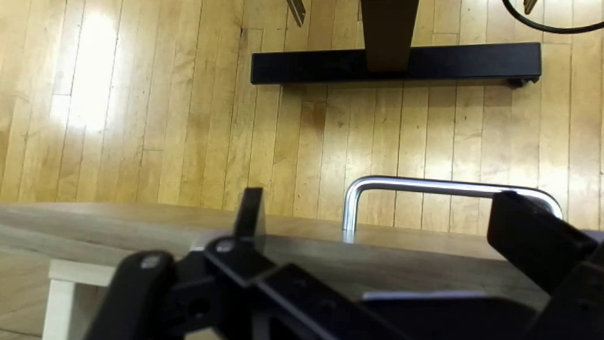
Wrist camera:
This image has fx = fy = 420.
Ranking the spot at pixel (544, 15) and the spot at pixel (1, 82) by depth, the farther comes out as the spot at pixel (1, 82).
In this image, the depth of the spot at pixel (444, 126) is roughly 902 millimetres.
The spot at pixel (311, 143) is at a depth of 949 millimetres.
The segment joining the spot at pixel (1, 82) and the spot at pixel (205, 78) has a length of 575 millimetres.
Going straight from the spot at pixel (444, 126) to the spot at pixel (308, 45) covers 358 millimetres.
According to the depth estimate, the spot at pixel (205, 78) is 1007 millimetres from the camera.
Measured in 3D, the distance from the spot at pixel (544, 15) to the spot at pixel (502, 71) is 191 millimetres.
